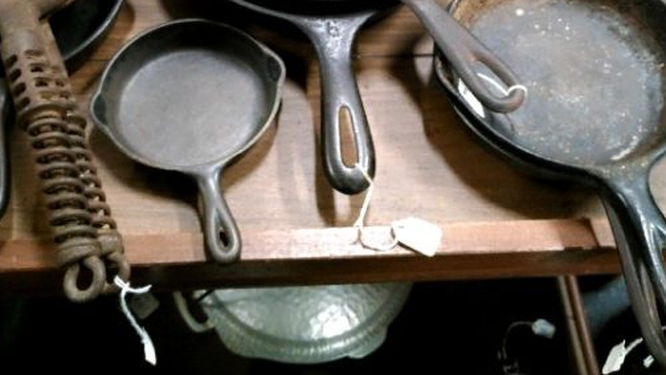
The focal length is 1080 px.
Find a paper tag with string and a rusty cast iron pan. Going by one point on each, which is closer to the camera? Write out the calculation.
Paper tag with string: at (133, 321), depth ≈ 72.0 cm
Rusty cast iron pan: at (595, 93), depth ≈ 81.0 cm
Depths: 72.0 < 81.0
Answer: paper tag with string
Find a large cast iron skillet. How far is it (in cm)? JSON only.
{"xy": [295, 13], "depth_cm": 78.0}
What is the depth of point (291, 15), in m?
0.779
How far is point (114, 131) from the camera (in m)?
0.773
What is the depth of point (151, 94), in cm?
80.7
